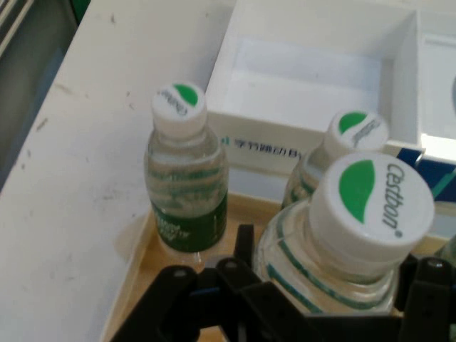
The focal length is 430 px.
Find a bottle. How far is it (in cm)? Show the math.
Location: (186, 164)
Endpoints: (144, 173), (227, 173)
Size in pixels = 227 - 144 = 83 px
Actual size ≈ 5.8 cm
Depth = focal length * actual size / size in pixels = 430 * 5.8 / 83 = 30.0 cm
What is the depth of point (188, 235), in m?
0.341
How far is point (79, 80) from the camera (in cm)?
52.5
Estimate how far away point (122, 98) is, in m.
0.510
